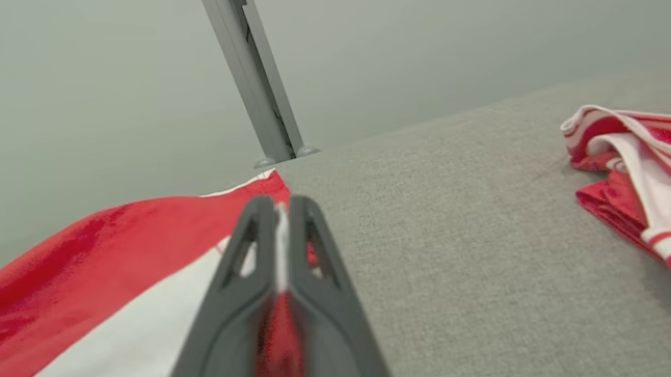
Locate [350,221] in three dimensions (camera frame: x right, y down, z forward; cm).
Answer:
(0.9, 2.1, 33.5)

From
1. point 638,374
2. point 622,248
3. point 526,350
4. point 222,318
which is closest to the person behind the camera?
point 222,318

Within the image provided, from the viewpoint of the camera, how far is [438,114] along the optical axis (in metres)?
0.741

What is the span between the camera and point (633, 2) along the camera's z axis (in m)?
0.666

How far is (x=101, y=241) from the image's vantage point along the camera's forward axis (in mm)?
362

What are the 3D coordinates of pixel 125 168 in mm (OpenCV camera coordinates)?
(-338, -33, 782)

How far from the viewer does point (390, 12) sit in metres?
0.676

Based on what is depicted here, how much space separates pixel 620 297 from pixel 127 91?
684 millimetres

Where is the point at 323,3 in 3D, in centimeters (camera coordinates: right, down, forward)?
(-1.8, -24.6, 66.9)

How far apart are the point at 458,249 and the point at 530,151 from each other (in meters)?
0.114

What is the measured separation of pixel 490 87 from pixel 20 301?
62.4cm

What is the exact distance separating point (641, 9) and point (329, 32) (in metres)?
0.396

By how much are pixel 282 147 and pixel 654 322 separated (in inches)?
23.97

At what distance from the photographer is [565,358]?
0.695ft

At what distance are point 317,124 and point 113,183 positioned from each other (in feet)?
1.140

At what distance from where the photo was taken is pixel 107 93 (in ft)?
2.377

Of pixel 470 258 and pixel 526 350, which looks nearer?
pixel 526 350

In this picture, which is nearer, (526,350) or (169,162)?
(526,350)

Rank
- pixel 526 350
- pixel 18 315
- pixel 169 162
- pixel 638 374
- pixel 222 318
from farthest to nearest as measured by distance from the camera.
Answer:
pixel 169 162 > pixel 18 315 > pixel 526 350 > pixel 638 374 > pixel 222 318

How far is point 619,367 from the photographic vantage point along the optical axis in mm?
203

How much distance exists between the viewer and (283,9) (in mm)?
672

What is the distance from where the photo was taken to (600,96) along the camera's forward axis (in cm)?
41.1

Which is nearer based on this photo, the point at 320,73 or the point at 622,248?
the point at 622,248
